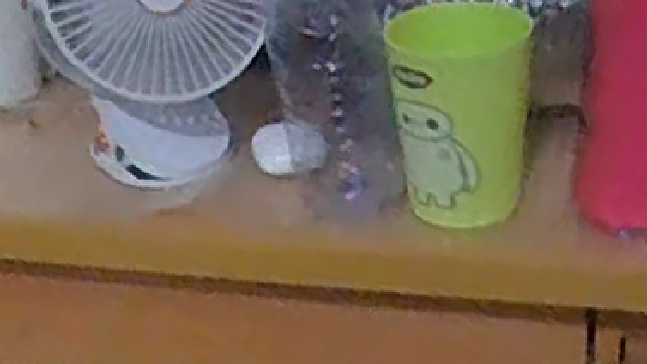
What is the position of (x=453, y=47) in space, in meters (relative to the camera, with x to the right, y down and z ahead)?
(0.071, -0.073, 0.566)

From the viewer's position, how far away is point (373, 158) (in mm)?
670

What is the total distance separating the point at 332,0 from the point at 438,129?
0.09 m

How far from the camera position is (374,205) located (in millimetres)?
652

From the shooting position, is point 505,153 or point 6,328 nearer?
point 505,153

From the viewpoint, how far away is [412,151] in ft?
2.01

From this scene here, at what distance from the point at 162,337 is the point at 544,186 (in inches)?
12.59

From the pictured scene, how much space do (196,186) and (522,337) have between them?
0.24 meters

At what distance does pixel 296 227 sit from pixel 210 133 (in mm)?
128

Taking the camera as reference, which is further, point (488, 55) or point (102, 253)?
point (102, 253)

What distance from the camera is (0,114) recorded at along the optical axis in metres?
0.83

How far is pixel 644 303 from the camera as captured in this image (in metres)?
0.59

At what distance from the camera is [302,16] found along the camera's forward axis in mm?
594

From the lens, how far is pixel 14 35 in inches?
32.67

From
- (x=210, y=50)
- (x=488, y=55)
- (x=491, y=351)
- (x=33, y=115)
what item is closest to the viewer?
(x=488, y=55)

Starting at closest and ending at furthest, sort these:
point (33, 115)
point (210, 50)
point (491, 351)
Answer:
point (210, 50)
point (491, 351)
point (33, 115)

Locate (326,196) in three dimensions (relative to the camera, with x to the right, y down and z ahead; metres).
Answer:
(0.002, 0.009, 0.642)

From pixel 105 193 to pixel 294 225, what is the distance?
148 mm

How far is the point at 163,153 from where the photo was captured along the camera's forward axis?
28.16 inches

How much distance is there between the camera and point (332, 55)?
629 millimetres

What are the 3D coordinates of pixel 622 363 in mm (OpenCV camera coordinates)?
(194, 117, 691)

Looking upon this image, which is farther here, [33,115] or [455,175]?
[33,115]

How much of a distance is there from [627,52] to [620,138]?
16.1 cm
